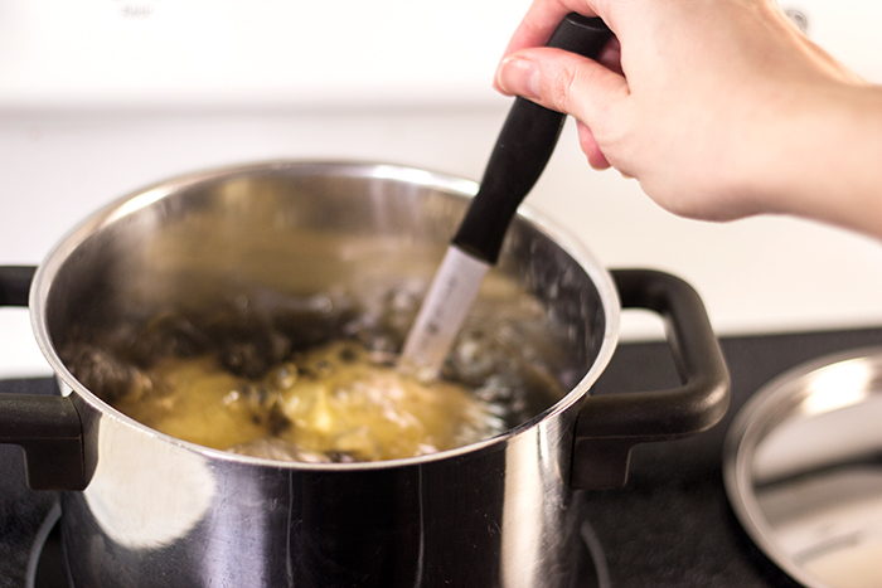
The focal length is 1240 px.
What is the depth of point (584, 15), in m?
0.43
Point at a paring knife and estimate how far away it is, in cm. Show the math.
Position in the image: (494, 209)
Edges: (413, 370), (587, 18)
Size in the image = sqrt((587 - 413)^2 + (370 - 18)^2) = 393 px
Physical size ≈ 15.1 cm
Distance from the camera = focal length * physical size / size in the image = 1240 * 15.1 / 393 = 47.6 cm
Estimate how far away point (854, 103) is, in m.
0.35
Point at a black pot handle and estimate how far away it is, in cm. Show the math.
Position in the image: (659, 406)
Edges: (604, 486), (697, 295)
Size in the image = sqrt((697 - 604)^2 + (486 - 295)^2) = 212 px
Physical size ≈ 7.2 cm
Distance from the camera = focal length * physical size / size in the image = 1240 * 7.2 / 212 = 42.1 cm
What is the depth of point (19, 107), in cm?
51.8
